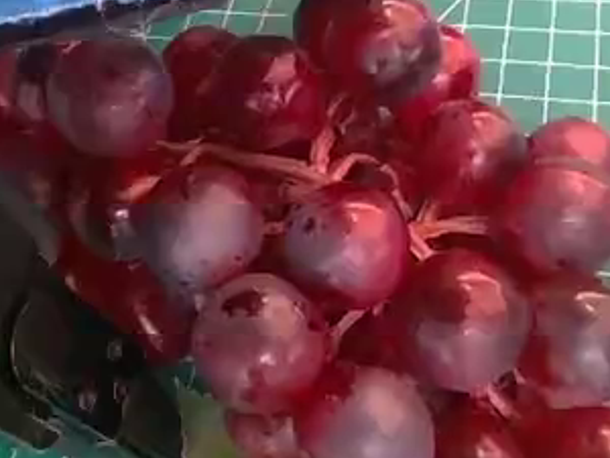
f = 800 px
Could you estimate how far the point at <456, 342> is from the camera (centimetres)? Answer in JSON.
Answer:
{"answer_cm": 10.4}
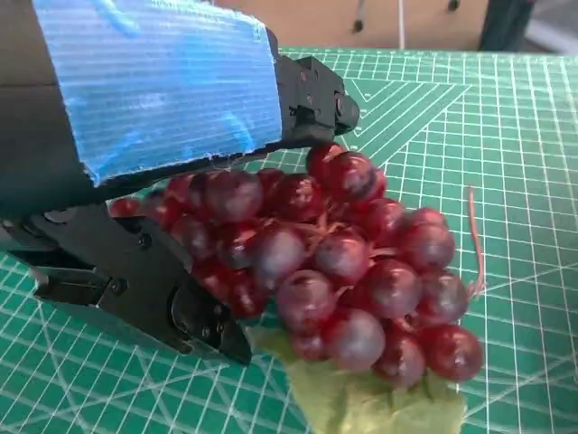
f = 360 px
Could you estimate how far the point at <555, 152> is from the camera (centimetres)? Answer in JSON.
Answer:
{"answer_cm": 19.4}
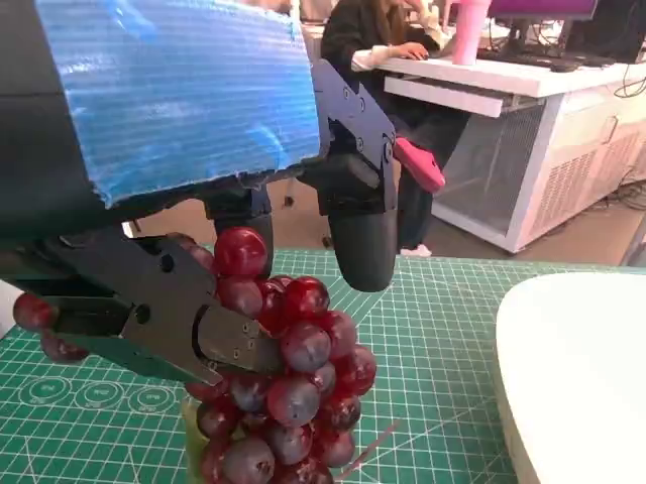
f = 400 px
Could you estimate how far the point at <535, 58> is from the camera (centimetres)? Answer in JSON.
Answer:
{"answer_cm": 164.2}
